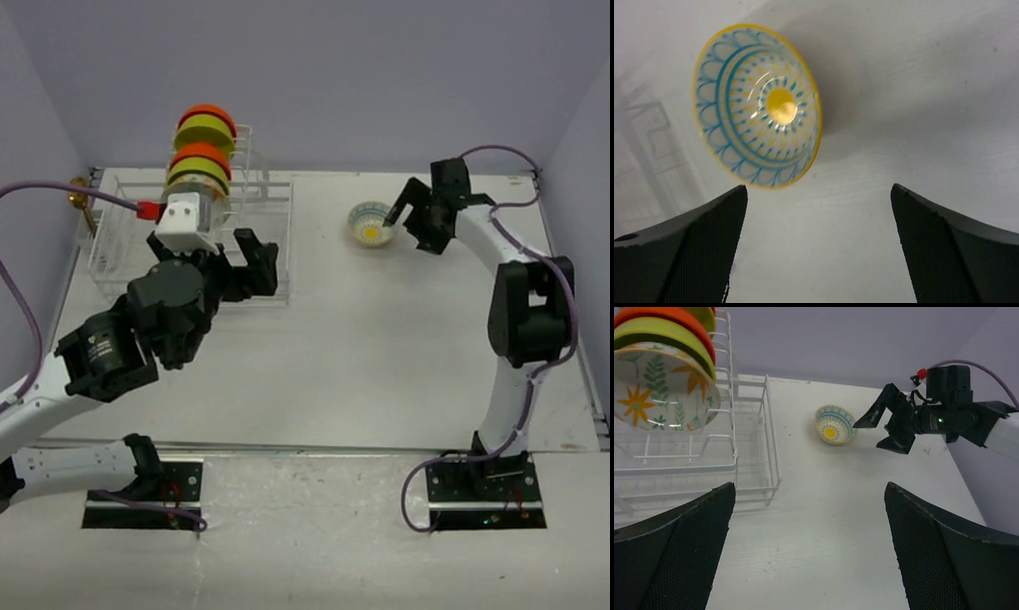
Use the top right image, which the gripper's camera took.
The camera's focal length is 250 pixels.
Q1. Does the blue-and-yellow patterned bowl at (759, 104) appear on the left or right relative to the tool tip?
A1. The blue-and-yellow patterned bowl at (759, 104) is positioned to the gripper's left.

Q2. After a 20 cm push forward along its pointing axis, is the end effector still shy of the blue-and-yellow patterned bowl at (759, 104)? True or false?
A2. False.

